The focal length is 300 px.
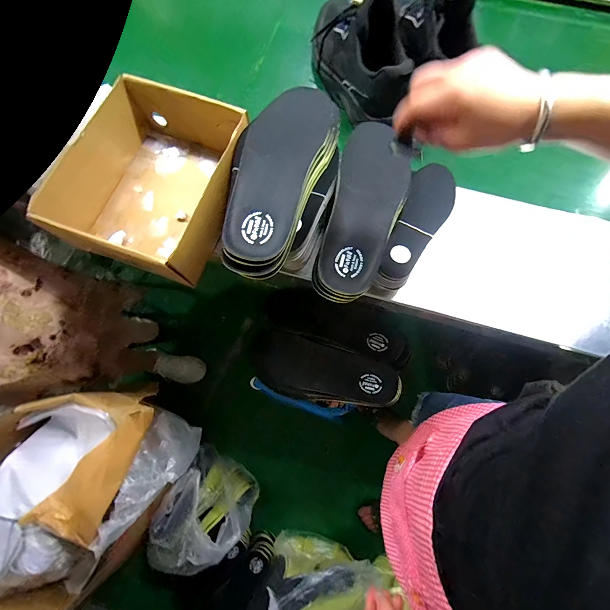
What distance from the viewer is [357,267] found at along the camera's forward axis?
382mm

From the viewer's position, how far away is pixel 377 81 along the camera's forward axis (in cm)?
49.0

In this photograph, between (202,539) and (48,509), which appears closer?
(48,509)

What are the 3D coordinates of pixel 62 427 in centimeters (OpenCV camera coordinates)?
(-62.6, 31.8, 77.9)

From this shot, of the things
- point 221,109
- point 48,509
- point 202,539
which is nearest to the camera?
point 221,109

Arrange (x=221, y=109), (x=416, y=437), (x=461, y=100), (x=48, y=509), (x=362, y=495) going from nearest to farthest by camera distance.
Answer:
(x=461, y=100) < (x=221, y=109) < (x=416, y=437) < (x=48, y=509) < (x=362, y=495)

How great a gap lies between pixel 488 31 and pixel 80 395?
138.5 cm

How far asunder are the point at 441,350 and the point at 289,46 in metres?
0.944

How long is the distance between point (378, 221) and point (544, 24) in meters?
0.834

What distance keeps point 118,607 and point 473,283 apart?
1201 mm

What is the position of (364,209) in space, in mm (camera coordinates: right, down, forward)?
(83, -134, 422)

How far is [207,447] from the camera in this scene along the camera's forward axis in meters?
0.981

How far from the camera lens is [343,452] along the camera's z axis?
1075 millimetres

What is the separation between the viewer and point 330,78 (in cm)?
58.7

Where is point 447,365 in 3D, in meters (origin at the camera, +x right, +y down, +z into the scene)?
(0.485, 0.205, 1.024)

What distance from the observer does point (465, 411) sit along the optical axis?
466 mm

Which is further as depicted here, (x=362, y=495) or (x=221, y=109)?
(x=362, y=495)

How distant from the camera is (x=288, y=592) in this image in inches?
30.13

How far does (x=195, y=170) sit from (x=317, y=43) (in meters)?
0.365

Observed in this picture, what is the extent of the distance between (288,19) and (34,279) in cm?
82.3

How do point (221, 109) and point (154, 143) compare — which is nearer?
point (221, 109)

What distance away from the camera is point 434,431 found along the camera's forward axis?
0.492m

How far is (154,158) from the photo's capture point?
537 millimetres
